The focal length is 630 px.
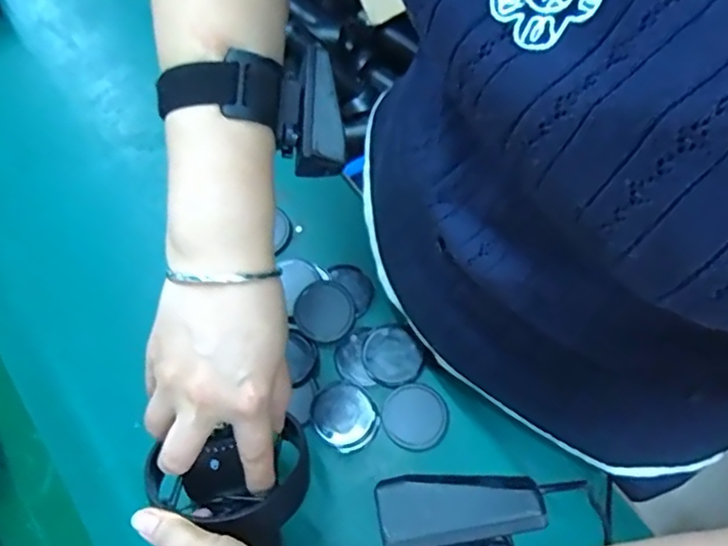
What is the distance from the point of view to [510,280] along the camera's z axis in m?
0.285

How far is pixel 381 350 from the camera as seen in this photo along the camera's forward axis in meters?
0.518

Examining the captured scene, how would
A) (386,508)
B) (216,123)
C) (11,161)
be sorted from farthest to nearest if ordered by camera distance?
(11,161), (216,123), (386,508)

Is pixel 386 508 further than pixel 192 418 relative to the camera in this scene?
No

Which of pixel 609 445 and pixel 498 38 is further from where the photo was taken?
pixel 609 445

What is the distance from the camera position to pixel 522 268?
27.6cm

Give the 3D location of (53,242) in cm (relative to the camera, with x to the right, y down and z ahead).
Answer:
(-31.5, -3.1, 62.0)

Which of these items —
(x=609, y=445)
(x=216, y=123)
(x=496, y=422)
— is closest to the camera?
(x=216, y=123)

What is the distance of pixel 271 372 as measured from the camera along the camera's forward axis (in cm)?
32.2

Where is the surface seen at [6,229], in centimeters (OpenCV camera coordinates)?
(-35.1, -4.3, 60.0)

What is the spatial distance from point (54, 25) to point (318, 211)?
40.7cm

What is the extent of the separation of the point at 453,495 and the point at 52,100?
1.891 feet

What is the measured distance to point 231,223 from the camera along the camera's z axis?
316 mm

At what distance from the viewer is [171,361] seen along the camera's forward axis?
319 millimetres

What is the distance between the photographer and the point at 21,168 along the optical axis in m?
0.611

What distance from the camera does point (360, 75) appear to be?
1.158 metres

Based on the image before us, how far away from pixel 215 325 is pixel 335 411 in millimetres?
212

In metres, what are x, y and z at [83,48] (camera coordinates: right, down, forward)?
(-0.305, -0.243, 0.666)

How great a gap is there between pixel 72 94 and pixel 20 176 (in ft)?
0.335

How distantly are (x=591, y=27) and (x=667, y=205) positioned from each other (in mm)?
54

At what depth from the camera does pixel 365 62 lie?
3.814 feet

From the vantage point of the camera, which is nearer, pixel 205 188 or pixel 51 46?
pixel 205 188

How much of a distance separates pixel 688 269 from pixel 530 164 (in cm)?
5.4
